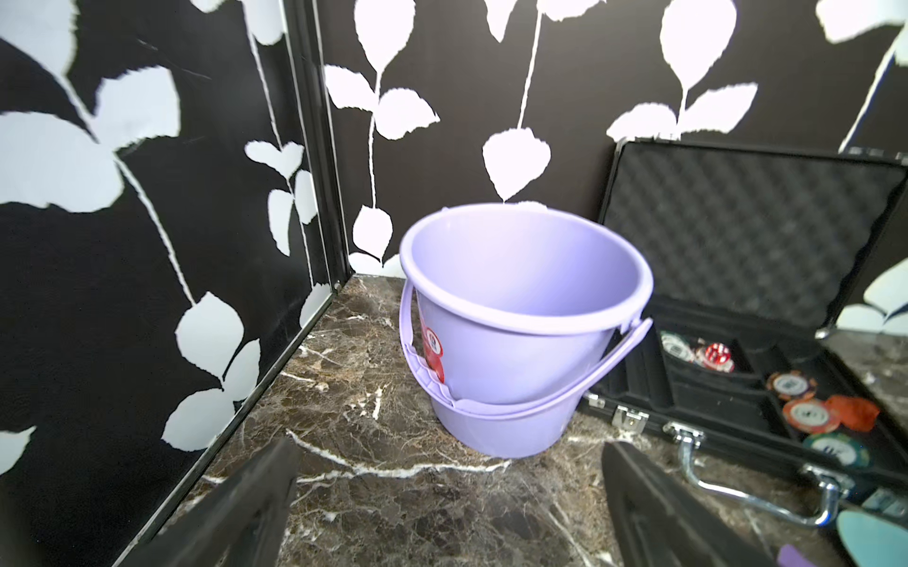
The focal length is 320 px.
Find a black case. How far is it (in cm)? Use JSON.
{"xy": [752, 227], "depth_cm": 41.4}
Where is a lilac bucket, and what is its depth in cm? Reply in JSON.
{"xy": [528, 282], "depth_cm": 37.5}
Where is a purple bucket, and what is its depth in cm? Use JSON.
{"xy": [509, 430], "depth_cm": 26.8}
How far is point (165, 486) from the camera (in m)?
0.309
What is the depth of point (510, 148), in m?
0.480
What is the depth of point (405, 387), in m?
0.375
